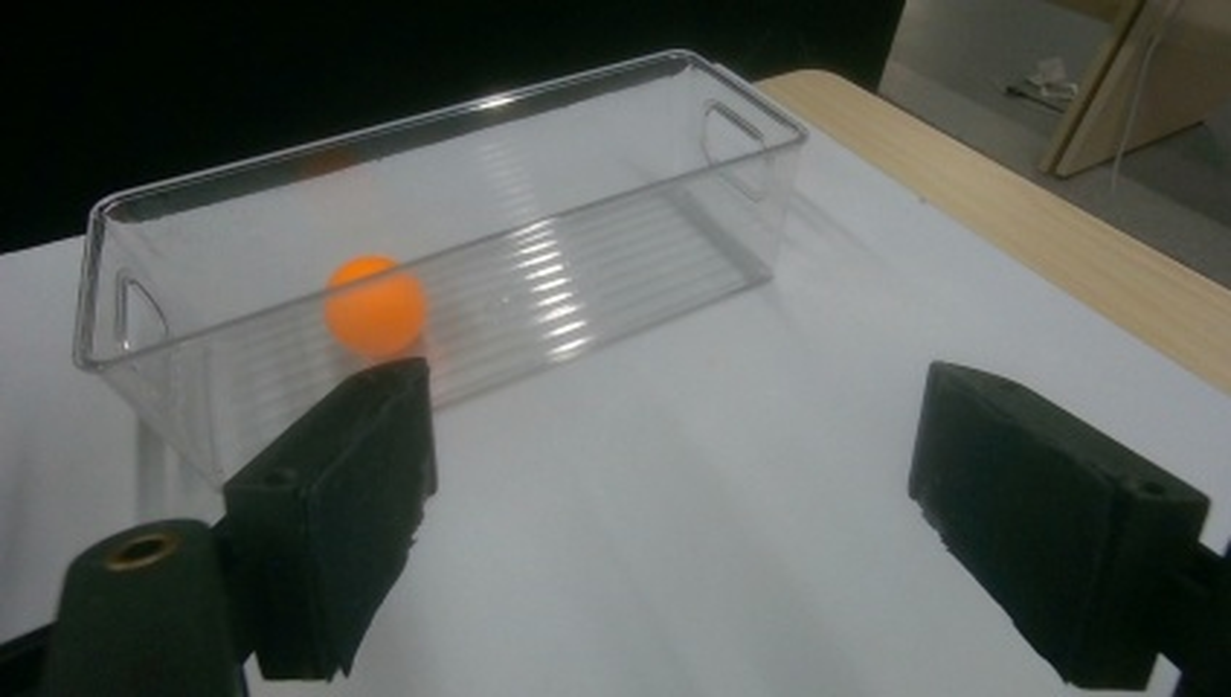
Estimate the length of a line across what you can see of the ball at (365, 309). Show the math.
True size ≈ 3.2 cm
Edges: (326, 309), (425, 309)
Apparent size = 425 - 326 = 99 px
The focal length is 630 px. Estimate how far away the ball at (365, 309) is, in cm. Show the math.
Distance from the camera = focal length × true size / apparent size = 630 × 3.2 / 99 = 20.4 cm
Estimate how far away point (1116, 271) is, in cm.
32.8
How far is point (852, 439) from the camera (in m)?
0.240
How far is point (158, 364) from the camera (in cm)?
18.5
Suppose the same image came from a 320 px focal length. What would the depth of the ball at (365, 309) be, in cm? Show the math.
Distance from the camera = focal length × true size / apparent size = 320 × 3.2 / 99 = 10.3 cm
